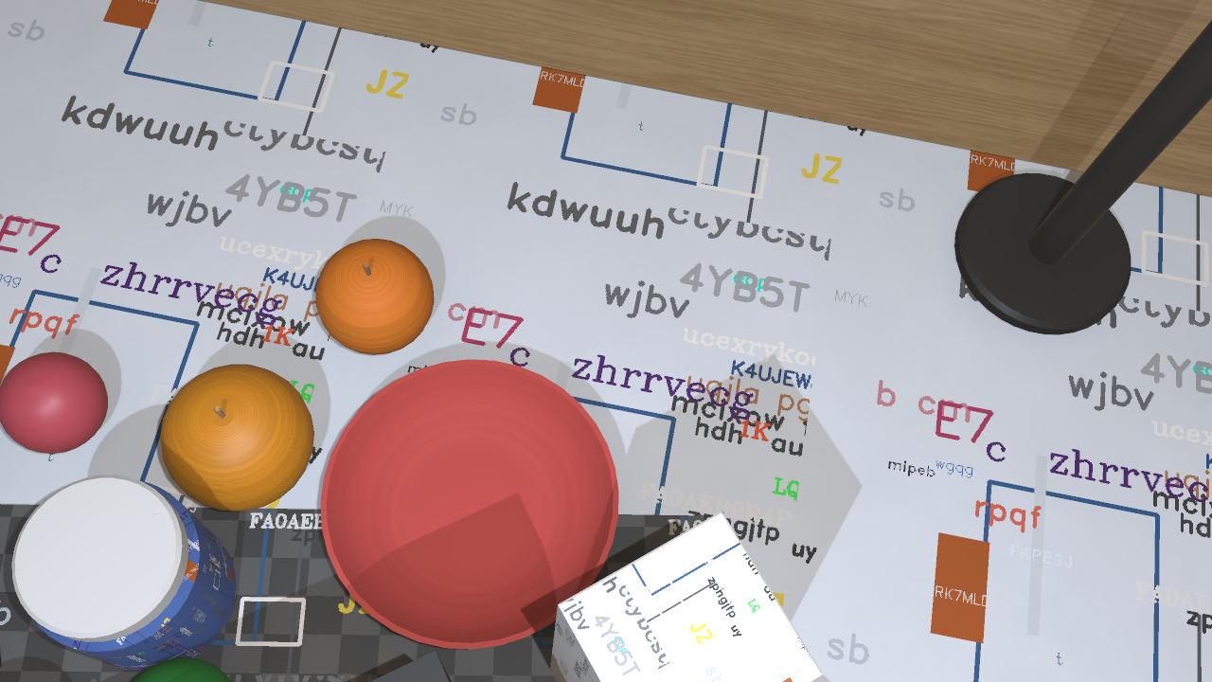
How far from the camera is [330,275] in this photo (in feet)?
2.103

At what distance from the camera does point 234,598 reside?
0.618 meters

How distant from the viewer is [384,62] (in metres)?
0.757

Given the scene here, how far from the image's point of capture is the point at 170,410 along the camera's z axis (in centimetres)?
60.2

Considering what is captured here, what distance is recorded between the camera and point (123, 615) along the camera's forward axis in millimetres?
522

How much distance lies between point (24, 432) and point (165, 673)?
15.0 cm

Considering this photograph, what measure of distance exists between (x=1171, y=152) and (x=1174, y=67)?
1120mm

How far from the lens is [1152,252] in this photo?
737mm

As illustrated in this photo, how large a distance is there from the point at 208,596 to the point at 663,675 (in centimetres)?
25.2

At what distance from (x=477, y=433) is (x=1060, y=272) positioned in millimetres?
356

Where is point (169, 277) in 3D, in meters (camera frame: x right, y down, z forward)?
(-0.252, -0.037, 0.693)

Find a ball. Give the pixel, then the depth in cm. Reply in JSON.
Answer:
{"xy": [52, 403], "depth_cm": 60.8}

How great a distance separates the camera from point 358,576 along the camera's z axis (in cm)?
61.0

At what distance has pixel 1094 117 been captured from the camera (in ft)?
5.173

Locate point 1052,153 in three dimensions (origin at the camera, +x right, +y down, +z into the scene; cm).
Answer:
(57.7, -24.2, 155.2)

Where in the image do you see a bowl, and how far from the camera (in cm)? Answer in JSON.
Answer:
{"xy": [469, 503], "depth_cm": 64.7}

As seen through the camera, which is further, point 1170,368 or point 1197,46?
point 1170,368

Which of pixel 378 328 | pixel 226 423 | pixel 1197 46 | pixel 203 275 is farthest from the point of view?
pixel 203 275

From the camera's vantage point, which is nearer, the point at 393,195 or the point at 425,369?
the point at 425,369
